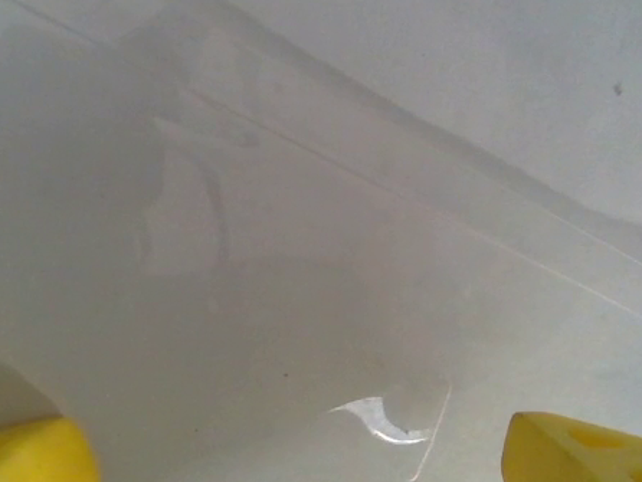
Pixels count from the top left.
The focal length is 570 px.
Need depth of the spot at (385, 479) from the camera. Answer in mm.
110
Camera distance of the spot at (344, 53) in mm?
91
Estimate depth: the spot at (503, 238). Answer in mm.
111
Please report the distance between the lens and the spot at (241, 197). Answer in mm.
88
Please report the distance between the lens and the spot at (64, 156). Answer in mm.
76
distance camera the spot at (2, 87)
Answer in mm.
72
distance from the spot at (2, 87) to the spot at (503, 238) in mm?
89
